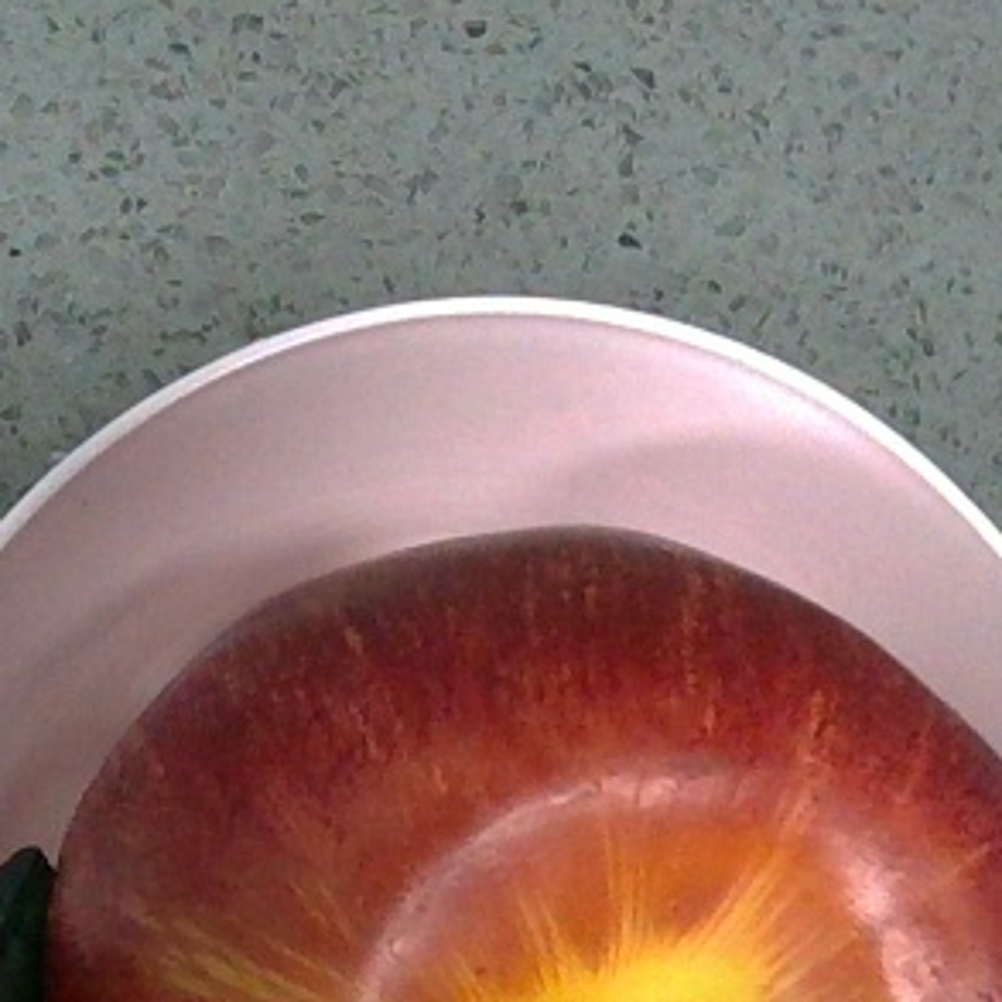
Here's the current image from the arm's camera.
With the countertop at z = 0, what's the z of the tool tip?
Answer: 5.9 centimetres
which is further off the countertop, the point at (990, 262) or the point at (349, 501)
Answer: the point at (349, 501)
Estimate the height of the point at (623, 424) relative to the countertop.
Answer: 3.7 centimetres
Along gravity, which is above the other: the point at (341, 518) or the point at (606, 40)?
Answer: the point at (341, 518)
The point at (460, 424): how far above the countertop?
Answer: 3.3 centimetres
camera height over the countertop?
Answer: 15.9 centimetres
